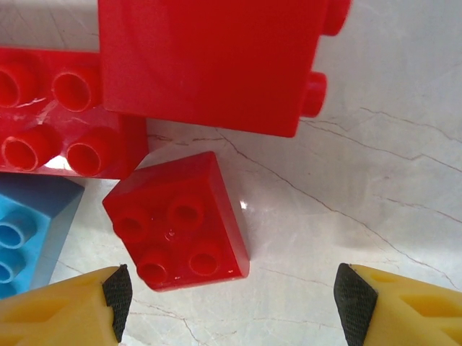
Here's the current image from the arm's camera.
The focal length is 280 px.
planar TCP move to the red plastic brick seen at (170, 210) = 1.7cm to the left, 3.0cm up
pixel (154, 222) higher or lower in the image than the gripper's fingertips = higher
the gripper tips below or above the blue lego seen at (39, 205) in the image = below
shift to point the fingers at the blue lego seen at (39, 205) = 5.8cm to the left, 2.7cm up
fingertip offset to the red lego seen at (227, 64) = 0.2cm to the left, 6.8cm up, 1.4cm back
